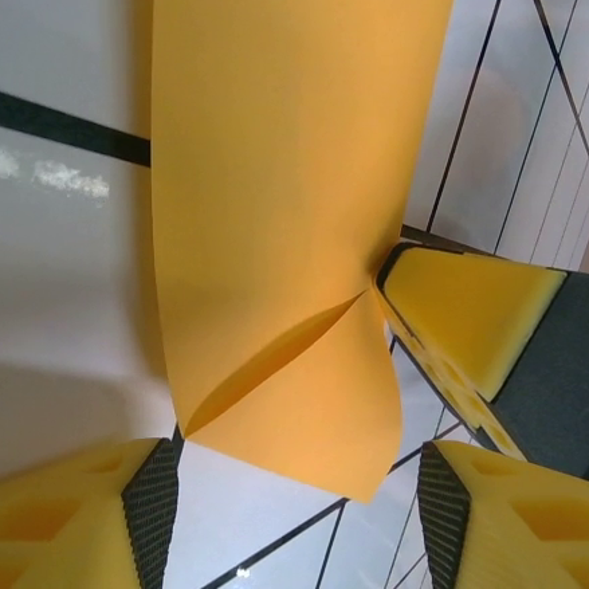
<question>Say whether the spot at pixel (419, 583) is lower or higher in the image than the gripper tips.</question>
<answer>lower</answer>
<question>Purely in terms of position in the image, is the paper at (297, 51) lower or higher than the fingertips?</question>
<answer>higher</answer>
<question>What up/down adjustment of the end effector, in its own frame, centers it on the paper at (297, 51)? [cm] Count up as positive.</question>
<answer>6.5</answer>
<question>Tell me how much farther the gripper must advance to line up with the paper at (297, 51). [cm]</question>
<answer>3.6</answer>
